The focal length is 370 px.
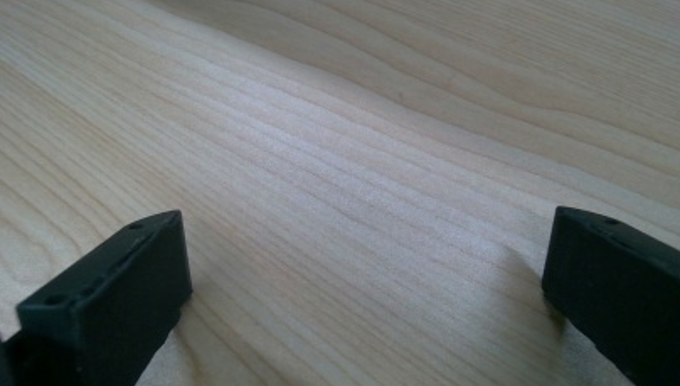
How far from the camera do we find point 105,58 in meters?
0.13

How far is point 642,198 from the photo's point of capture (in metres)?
0.11

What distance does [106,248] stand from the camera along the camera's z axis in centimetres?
6.4

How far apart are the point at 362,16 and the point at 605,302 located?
0.409 ft

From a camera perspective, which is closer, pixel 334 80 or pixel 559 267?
pixel 559 267

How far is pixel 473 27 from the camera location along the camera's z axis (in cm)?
14.2

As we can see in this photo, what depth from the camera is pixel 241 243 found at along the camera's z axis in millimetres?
101

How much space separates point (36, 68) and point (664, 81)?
22.5 cm

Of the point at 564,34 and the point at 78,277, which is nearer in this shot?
the point at 78,277

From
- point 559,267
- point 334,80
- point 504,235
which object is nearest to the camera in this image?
point 559,267

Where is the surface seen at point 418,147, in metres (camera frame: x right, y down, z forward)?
(0.025, -0.014, 0.117)

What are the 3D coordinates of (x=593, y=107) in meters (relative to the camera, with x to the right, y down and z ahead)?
(0.086, -0.029, 0.125)

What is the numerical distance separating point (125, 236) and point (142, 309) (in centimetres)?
1.4

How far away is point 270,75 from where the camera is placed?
5.11 inches

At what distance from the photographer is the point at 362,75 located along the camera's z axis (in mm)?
130

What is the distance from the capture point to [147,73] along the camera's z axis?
0.13 metres

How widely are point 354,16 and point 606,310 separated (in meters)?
0.13

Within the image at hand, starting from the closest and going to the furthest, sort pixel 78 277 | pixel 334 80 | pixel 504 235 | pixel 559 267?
pixel 78 277 < pixel 559 267 < pixel 504 235 < pixel 334 80

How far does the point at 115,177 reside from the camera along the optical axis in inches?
4.35

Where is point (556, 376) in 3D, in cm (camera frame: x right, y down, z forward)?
(5.1, 4.4, 8.7)

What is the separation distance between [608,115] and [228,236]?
0.424 ft

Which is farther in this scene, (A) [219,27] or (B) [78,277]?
(A) [219,27]

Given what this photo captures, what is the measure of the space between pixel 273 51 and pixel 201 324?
0.10m
